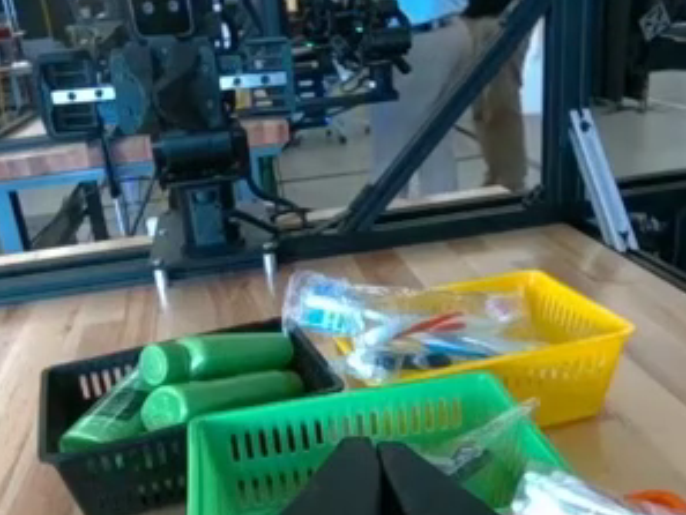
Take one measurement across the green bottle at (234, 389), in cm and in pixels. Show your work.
Real size ≈ 9.0 cm
Edge pixels: (141, 413), (295, 375)
Size in the image = sqrt((295 - 141)^2 + (413 - 375)^2) = 159 px
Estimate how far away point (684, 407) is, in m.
0.435
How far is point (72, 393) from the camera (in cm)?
45.1
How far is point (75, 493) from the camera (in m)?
0.377
